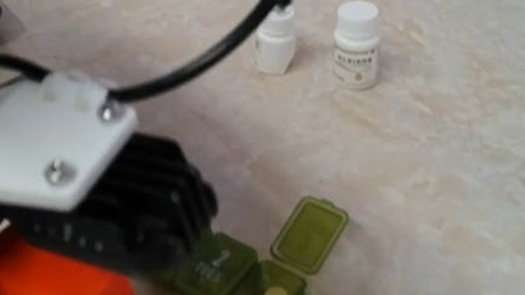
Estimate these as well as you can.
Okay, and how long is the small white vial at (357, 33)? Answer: 0.064 m
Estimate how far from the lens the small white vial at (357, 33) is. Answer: 0.424 m
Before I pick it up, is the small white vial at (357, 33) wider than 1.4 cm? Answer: yes
